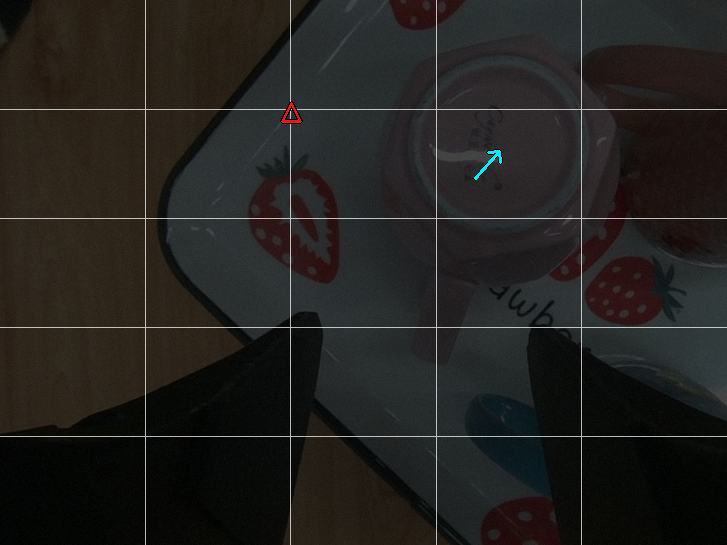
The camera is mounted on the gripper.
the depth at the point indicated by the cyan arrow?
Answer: About 139 mm
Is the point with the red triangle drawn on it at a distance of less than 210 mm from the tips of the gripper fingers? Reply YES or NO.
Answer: YES
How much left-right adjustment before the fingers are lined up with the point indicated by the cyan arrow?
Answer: 21 mm to the right
